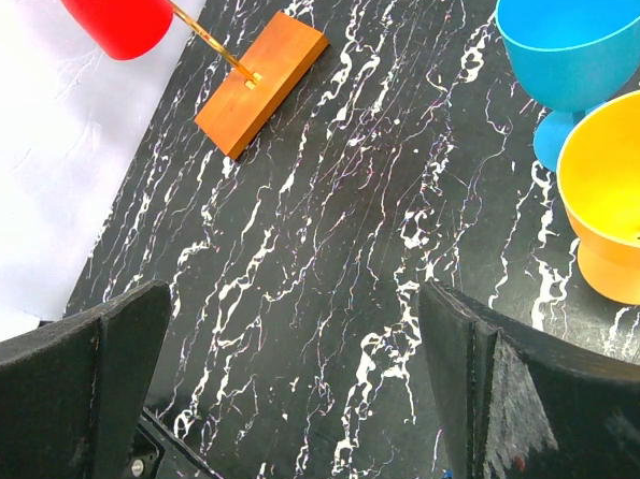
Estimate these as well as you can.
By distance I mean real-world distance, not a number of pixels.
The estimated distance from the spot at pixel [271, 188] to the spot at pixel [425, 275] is 24.3 cm.
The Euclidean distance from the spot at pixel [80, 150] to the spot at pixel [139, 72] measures 17.6 cm.
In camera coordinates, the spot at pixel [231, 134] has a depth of 60.2 cm.
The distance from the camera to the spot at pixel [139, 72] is 75.6 cm.
